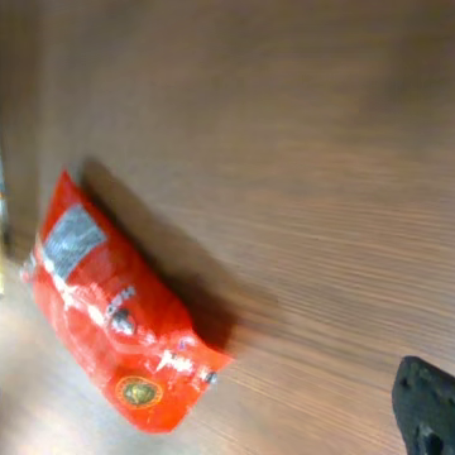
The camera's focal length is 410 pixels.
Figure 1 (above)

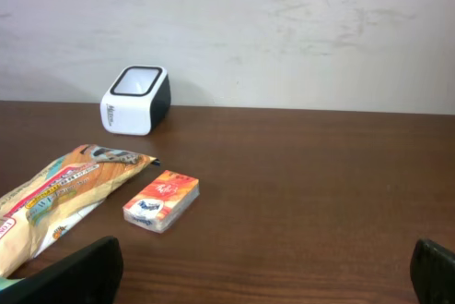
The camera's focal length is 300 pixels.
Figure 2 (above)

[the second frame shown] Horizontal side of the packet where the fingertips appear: right
